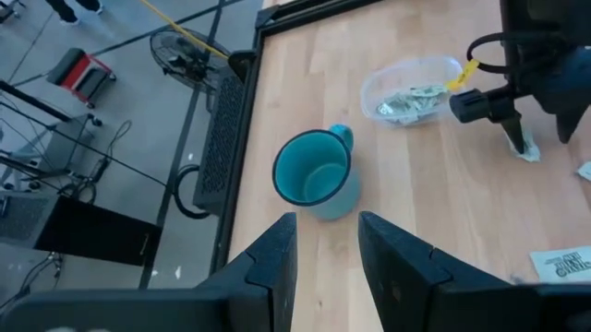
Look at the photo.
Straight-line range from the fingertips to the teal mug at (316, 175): 37.9 cm.
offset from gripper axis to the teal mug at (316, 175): 1.8 cm to the right; 12.1 cm down.
